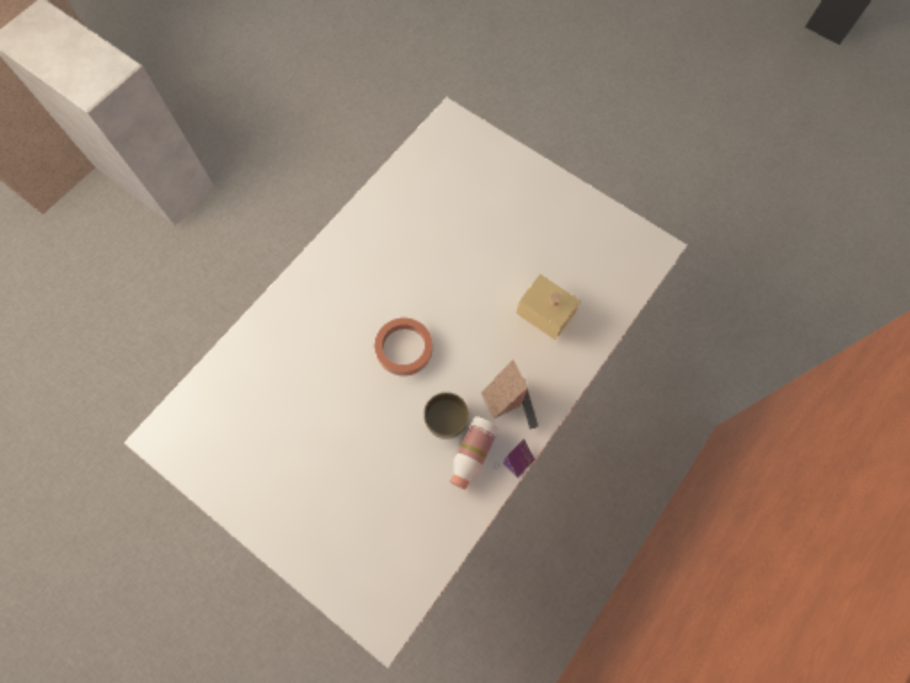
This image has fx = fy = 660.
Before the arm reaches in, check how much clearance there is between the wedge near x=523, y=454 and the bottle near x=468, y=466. 1.1 in
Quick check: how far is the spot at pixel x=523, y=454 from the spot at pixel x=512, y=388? 4.4 in
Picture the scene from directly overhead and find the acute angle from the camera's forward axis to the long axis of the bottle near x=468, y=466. 24°
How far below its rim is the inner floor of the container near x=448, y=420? 1.4 in
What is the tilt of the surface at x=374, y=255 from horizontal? 0°
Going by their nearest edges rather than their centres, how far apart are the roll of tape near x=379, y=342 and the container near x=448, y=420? 2.4 in
